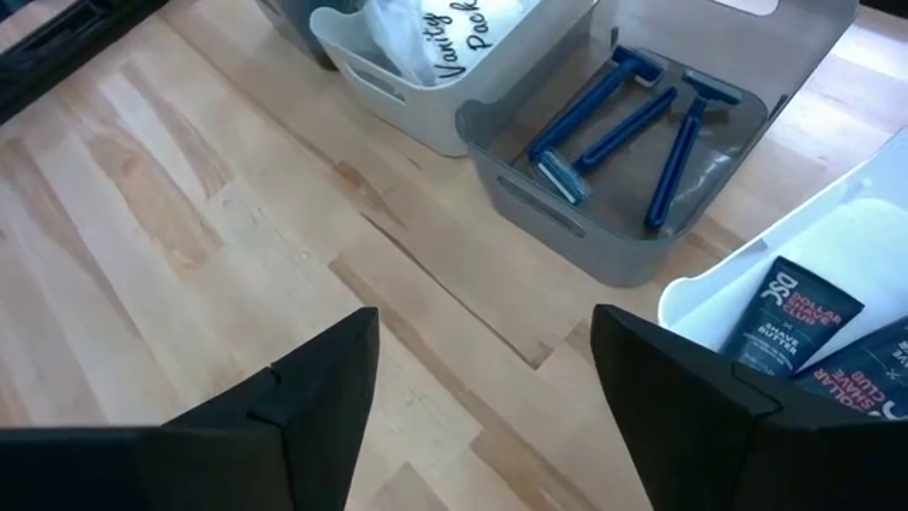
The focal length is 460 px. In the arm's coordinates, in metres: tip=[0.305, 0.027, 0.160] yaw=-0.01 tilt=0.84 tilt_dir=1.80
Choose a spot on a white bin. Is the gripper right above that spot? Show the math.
White bin: at (851, 213)
Spot straight below the gripper: (548, 414)
Offset right in the picture ≈ 0.185 m
Offset up in the picture ≈ 0.107 m
Picture right, in the arm's axes = (cos(yaw), sin(yaw)) = (cos(-0.01), sin(-0.01)) = (1.000, -0.010)
Picture up, in the arm's axes = (-sin(yaw), cos(yaw)) = (0.010, 1.000)
Move = offset right × picture right + offset up × picture up = 0.185 × (1.000, -0.010) + 0.107 × (0.010, 1.000) = (0.186, 0.105) m
Goal = tip + move = (0.305, 0.027) + (0.186, 0.105) = (0.491, 0.132) m
Distance to move = √(0.186² + 0.105²) = 0.214 m
Lined up (within 0.02 m)? 0.214 ≥ 0.02, so no
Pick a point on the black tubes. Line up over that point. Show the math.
Black tubes: at (802, 320)
Spot straight below the gripper: (548, 414)
Offset right in the picture ≈ 0.135 m
Offset up in the picture ≈ 0.041 m
Picture right, in the arm's axes = (cos(yaw), sin(yaw)) = (cos(-0.01), sin(-0.01)) = (1.000, -0.010)
Picture up, in the arm's axes = (-sin(yaw), cos(yaw)) = (0.010, 1.000)
Move = offset right × picture right + offset up × picture up = 0.135 × (1.000, -0.010) + 0.041 × (0.010, 1.000) = (0.135, 0.040) m
Goal = tip + move = (0.305, 0.027) + (0.135, 0.040) = (0.440, 0.067) m
Distance to move = √(0.135² + 0.040²) = 0.141 m
Already lined up (within 0.02 m)? 0.141 ≥ 0.02, so no
